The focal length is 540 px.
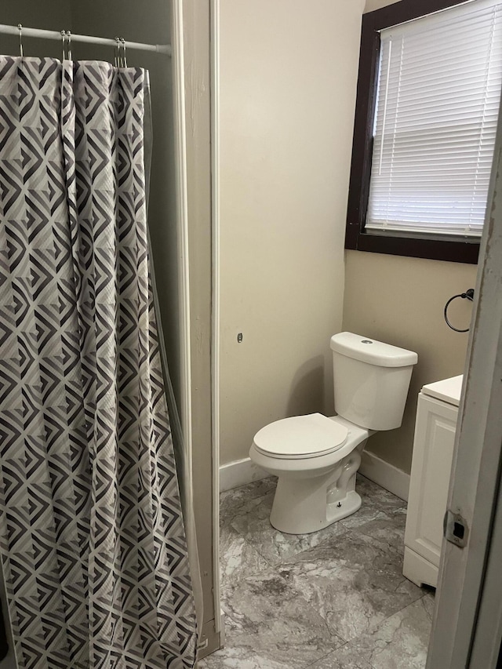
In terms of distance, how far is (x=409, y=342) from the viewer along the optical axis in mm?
2502

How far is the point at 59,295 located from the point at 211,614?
44.2 inches

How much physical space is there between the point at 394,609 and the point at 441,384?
0.82 m

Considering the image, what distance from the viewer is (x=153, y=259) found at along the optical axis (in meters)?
1.62

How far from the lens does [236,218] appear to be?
7.86 ft

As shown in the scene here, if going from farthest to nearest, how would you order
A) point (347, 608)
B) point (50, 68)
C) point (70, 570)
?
point (347, 608) > point (70, 570) > point (50, 68)

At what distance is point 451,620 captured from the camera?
65cm

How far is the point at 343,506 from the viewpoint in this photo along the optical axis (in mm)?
2480

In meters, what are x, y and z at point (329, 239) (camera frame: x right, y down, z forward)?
(0.39, -0.48, 2.71)

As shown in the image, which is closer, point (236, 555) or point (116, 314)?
point (116, 314)

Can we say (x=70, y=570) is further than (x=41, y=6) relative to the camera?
No

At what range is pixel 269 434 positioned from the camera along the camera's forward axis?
7.61 ft

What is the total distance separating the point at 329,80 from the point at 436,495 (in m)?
1.88

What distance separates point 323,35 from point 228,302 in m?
1.29

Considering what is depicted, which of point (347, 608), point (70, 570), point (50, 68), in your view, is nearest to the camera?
point (50, 68)

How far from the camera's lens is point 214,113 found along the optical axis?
1420 millimetres

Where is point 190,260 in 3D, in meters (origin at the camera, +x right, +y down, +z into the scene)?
(-0.16, -0.20, 1.47)

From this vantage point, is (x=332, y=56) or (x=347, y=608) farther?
(x=332, y=56)

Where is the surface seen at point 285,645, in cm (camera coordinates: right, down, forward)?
(11, 102, 176)

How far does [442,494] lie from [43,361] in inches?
54.9

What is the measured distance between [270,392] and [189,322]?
1.27m

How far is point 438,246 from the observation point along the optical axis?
7.48 ft

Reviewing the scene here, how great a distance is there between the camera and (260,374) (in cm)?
265
